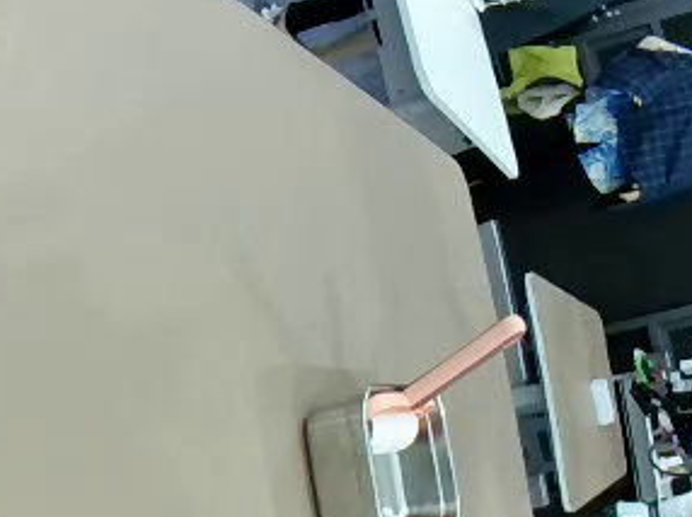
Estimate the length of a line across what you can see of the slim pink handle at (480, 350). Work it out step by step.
Real size ~ 11.0 cm
Edges: (407, 400), (523, 321)
Size in pixels = sqrt((523 - 407)**2 + (400 - 321)**2) = 140 px
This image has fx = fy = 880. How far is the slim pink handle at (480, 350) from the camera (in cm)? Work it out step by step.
Depth = focal length * real size / size in pixels = 880 * 11.0 / 140 = 69.1 cm
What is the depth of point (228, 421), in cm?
57.2
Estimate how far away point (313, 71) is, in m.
0.83
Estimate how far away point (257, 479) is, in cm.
58.8
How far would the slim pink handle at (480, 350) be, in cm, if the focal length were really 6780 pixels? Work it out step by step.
Depth = focal length * real size / size in pixels = 6780 * 11.0 / 140 = 532.7 cm
